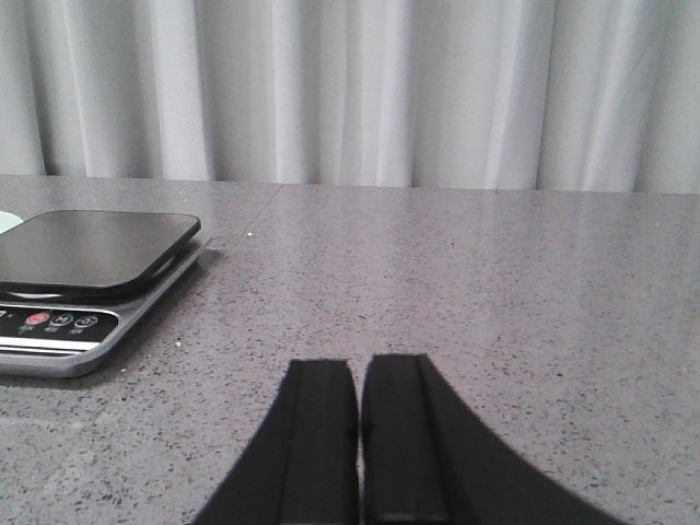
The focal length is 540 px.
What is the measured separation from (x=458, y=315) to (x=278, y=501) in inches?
12.88

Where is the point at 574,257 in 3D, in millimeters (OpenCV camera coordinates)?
(205, 7, 487)

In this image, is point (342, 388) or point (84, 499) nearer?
point (342, 388)

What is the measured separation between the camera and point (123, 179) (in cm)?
72.9

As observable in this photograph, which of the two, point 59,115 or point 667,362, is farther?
point 59,115

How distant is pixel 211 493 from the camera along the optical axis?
0.745 ft

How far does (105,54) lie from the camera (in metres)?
0.696

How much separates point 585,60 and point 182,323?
575 mm

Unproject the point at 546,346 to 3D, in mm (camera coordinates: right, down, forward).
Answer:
(127, 61, 344)

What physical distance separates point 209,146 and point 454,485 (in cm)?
70.6

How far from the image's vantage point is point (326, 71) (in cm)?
69.4

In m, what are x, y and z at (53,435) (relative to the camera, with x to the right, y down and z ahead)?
(-0.140, 0.089, 0.259)

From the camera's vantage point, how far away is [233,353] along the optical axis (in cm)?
32.7

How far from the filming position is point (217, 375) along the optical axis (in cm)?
30.6

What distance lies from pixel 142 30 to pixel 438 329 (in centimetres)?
57.8

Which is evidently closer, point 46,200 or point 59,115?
point 46,200

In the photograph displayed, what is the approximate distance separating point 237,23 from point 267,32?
0.141ft

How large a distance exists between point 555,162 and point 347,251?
36.9cm

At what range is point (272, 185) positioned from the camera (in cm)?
71.7

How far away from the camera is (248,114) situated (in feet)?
2.393

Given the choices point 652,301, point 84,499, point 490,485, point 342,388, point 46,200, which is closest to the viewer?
point 490,485

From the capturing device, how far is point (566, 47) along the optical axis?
66.1cm

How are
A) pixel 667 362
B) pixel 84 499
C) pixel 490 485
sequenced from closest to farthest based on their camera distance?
1. pixel 490 485
2. pixel 84 499
3. pixel 667 362
